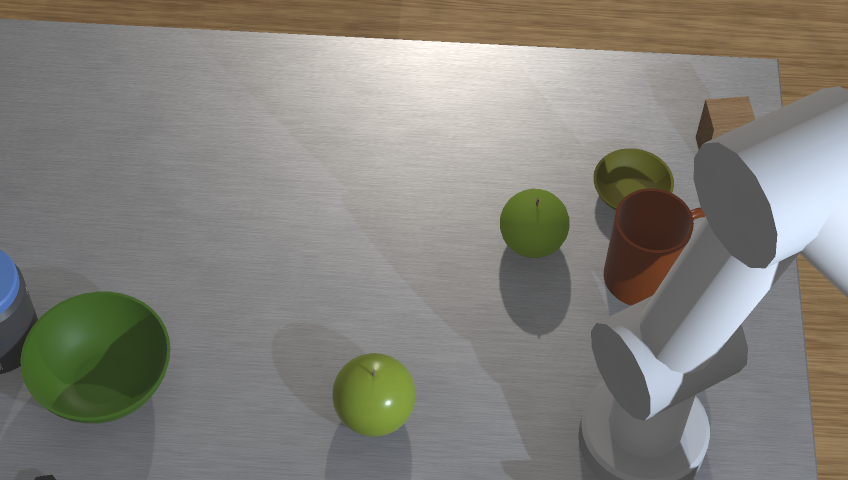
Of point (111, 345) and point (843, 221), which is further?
point (111, 345)

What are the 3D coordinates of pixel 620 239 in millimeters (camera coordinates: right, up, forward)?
(187, 0, 1513)

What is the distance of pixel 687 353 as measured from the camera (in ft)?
4.15

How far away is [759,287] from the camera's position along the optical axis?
1139 millimetres

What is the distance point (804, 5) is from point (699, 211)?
1.49 m

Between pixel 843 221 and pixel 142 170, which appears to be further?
pixel 142 170

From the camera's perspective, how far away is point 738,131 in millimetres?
1032

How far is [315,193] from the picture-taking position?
1.65 m

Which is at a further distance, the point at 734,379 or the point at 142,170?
the point at 142,170

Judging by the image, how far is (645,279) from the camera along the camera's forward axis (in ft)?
5.04

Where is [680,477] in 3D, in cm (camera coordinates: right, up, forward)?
(23.2, -21.5, 144.0)

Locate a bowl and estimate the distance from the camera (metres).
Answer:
(630, 174), 1.665 metres

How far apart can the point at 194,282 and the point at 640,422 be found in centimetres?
47.4

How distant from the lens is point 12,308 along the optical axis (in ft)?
4.78

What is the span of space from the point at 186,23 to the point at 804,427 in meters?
1.66

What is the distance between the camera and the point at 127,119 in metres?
1.70

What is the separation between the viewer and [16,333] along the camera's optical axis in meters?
1.48

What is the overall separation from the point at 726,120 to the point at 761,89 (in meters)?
0.13
